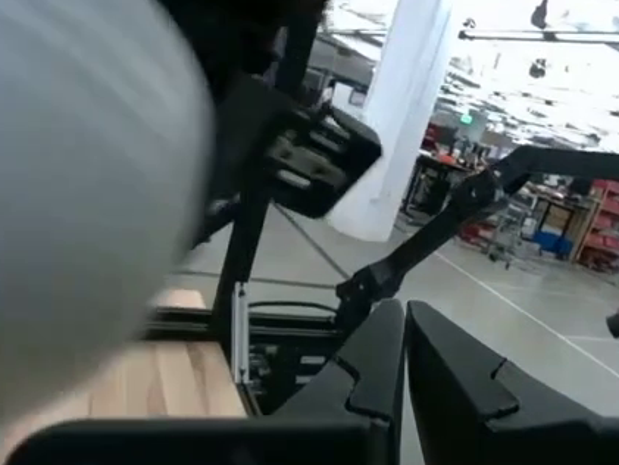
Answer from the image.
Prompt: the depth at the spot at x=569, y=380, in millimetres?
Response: 2986

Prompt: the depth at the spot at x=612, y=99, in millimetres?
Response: 4398

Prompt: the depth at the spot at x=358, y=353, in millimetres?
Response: 76

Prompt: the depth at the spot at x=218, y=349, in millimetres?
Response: 752

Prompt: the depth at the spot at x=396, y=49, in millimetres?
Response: 4119

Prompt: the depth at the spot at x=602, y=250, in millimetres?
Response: 5390

